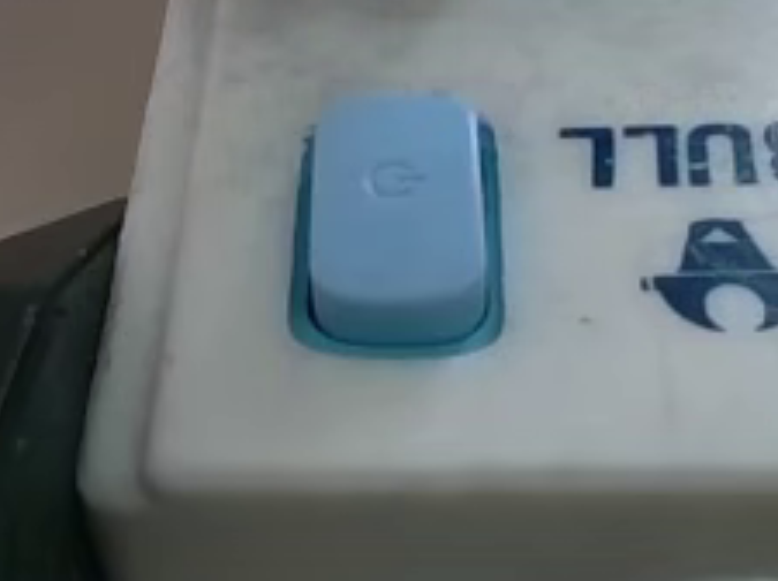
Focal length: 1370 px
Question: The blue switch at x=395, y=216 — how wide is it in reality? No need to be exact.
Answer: 1 cm.

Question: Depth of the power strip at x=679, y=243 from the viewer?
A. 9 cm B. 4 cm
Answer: A. 9 cm

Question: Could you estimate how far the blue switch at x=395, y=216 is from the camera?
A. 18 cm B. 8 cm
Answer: B. 8 cm

